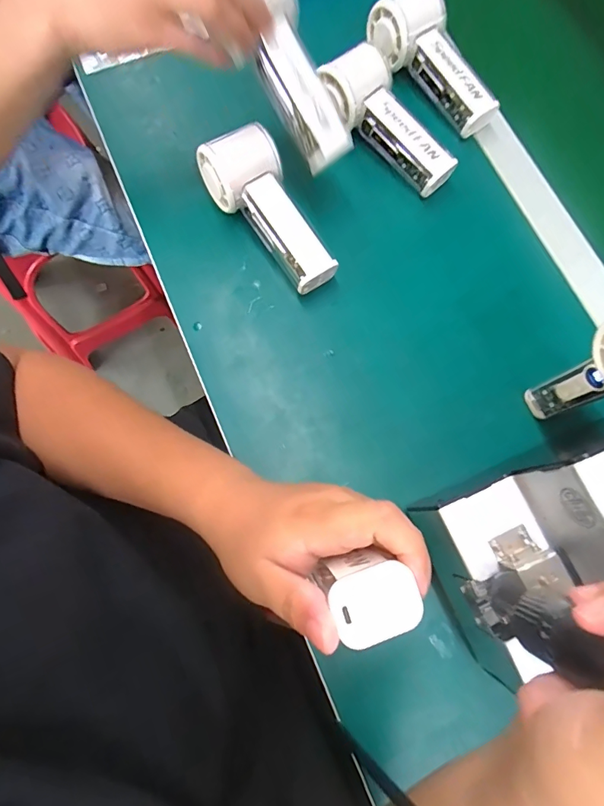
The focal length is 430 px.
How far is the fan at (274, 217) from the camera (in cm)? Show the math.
Endpoints: (223, 135), (306, 294)
Real span ≈ 16.2 cm
Span in pixels = √((306 − 223)² + (294 − 135)²) = 179 px
Distance from the camera = focal length × real span / span in pixels = 430 × 16.2 / 179 = 38.9 cm
